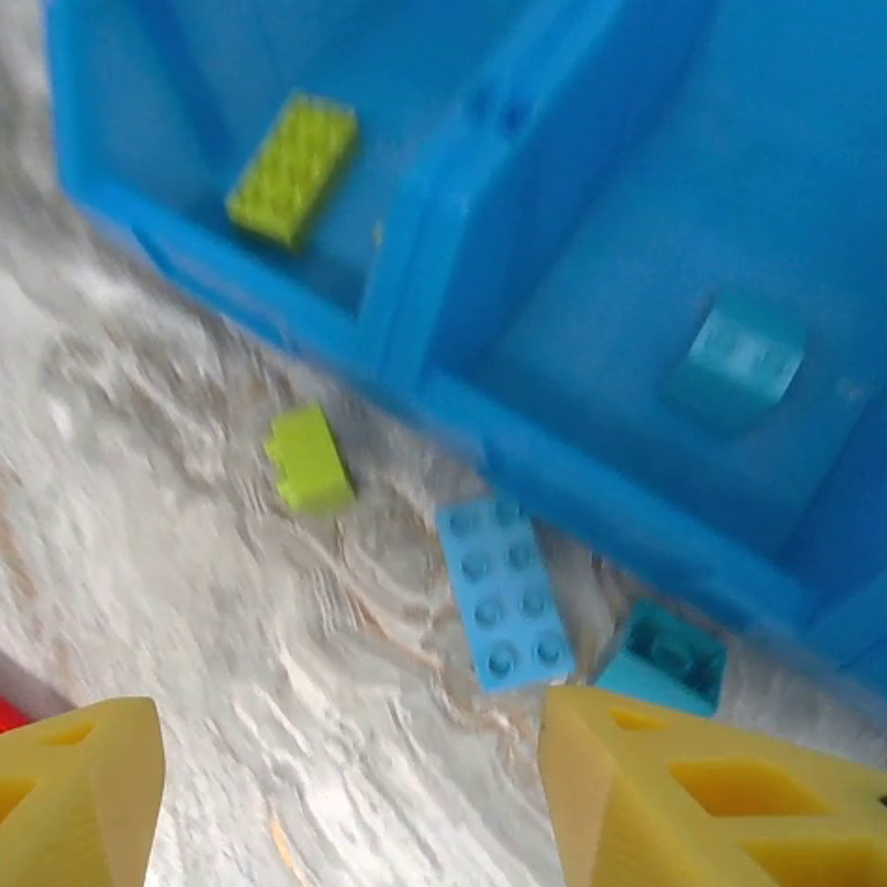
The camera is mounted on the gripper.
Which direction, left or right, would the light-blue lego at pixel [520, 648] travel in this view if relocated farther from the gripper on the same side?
right
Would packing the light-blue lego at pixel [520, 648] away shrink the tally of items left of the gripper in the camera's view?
no
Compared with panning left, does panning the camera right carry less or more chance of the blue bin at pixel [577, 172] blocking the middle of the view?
more
